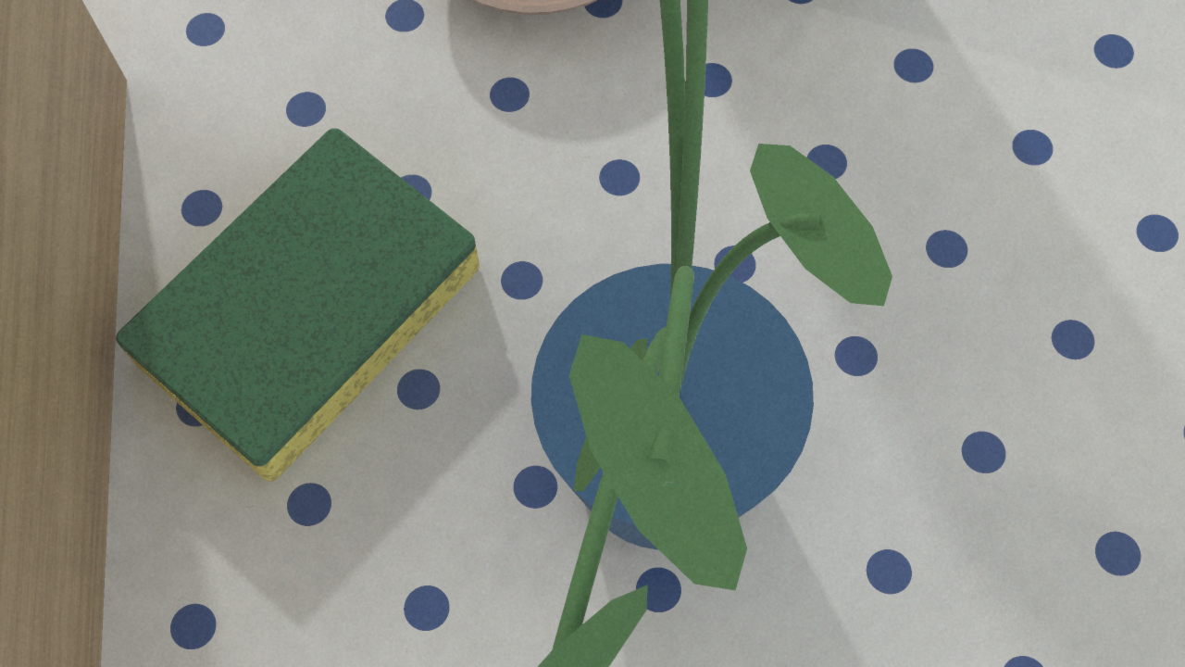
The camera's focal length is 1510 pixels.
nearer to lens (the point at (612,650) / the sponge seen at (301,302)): The point at (612,650)
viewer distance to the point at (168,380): 51.2 centimeters
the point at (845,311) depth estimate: 54.6 centimeters
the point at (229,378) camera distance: 51.2 centimeters
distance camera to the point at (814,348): 54.1 centimeters
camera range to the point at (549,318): 54.6 centimeters
